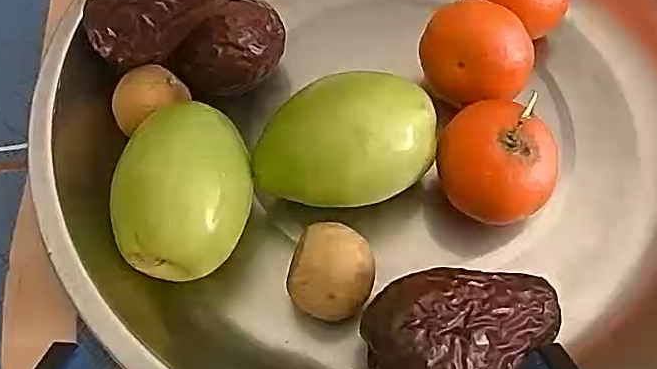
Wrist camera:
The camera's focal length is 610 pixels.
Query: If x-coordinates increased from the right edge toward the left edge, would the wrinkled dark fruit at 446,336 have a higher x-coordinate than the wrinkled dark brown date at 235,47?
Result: no
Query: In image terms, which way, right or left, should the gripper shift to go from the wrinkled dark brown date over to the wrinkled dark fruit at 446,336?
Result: right
